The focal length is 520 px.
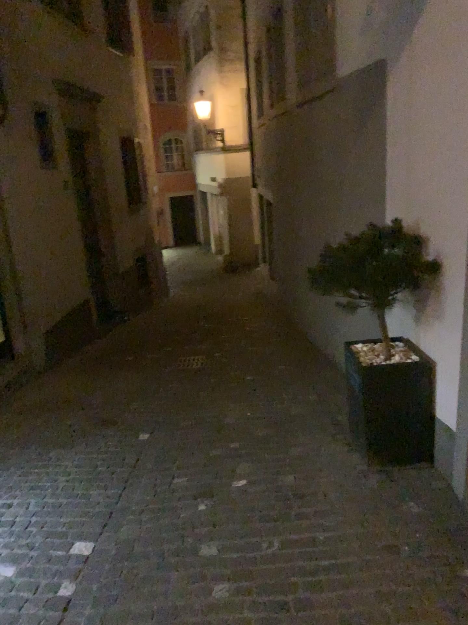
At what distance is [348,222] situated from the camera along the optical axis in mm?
4465

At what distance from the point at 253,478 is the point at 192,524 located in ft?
1.90

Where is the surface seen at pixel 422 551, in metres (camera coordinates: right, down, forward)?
(0.88, 1.14, 2.41)

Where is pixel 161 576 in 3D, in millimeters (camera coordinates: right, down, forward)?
(-338, 1265, 2430)

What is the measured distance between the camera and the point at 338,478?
315 cm

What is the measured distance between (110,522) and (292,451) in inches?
52.1

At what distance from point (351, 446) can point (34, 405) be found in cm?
291

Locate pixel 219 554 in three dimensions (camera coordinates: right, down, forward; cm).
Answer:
(-7, 122, 254)

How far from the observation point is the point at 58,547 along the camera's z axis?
2.69 meters

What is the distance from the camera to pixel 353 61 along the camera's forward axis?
4.05 m

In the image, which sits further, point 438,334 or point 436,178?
point 438,334

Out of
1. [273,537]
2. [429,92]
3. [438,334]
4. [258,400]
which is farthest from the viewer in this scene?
[258,400]

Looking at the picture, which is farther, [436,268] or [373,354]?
[373,354]

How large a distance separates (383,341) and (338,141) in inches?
83.9

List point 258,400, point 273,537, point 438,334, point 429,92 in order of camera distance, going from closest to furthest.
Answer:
point 273,537
point 429,92
point 438,334
point 258,400

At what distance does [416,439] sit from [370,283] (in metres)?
1.08

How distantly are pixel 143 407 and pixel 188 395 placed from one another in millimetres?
473

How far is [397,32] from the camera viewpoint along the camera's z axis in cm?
319

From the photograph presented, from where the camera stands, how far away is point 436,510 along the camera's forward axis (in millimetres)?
2732

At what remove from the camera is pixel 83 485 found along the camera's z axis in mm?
3320

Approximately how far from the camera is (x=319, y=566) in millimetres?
2379

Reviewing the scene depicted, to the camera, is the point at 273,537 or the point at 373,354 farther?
the point at 373,354

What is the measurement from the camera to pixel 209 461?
140 inches
